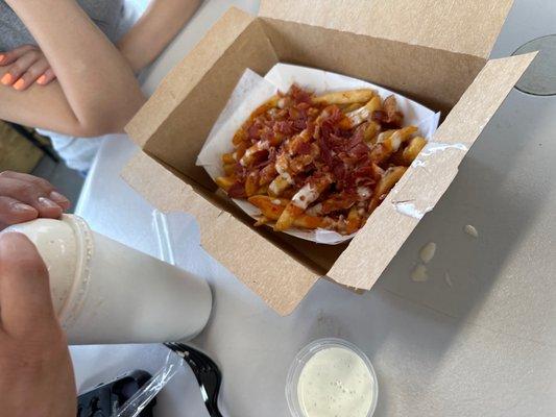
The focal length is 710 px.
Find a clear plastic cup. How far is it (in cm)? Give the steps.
Location: (115, 288)
Opposite edges: (6, 229), (202, 327)
Span in the image = √((202 − 6)² + (327 − 229)²) = 219 px
Real span ≈ 13.9 cm
Depth = focal length × real span ÷ span in the image = 710 × 13.9 ÷ 219 = 45.1 cm
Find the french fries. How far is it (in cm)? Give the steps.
Location: (320, 158)
Opposite edges: (216, 181), (422, 138)
Span in the image = √((422 − 216)² + (181 − 138)²) = 210 px
Real span ≈ 16.4 cm
Depth = focal length × real span ÷ span in the image = 710 × 16.4 ÷ 210 = 55.4 cm
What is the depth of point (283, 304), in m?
0.44
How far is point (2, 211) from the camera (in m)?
0.43
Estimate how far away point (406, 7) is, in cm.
50.2
